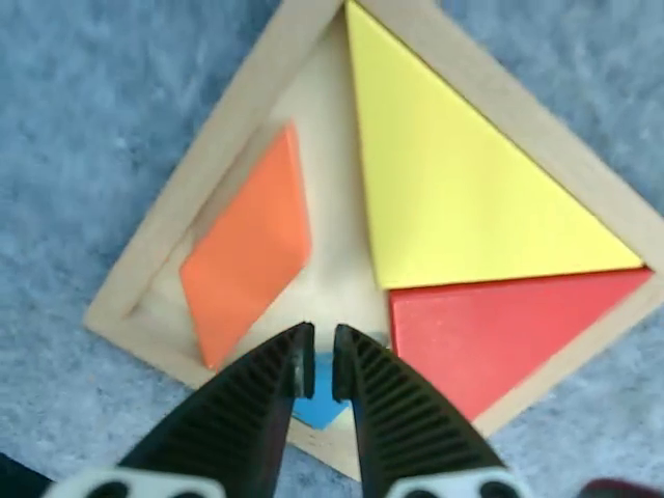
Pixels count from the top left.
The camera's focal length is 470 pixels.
Question: depth from camera for the spot at <540, 161>
[inches] Format: JSON
Answer: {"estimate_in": 4.8}

Question: Which is the more faraway one, the spot at <405, 141> or the spot at <467, 351>? Format: JSON
Answer: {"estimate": "spot at <467, 351>"}

Question: Can you tell how far the spot at <383, 327> is from the camera? [inches] Format: JSON
Answer: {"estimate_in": 5.8}

Question: Can you tell how far the spot at <110, 350> is from the camera? [inches] Format: JSON
Answer: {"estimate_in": 6.2}

Question: Would you say the spot at <618, 151> sits under 8 inches away from the camera? Format: JSON
Answer: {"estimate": true}

Question: The spot at <610, 406> is how far from the camera? [inches] Format: JSON
Answer: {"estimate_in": 6.4}

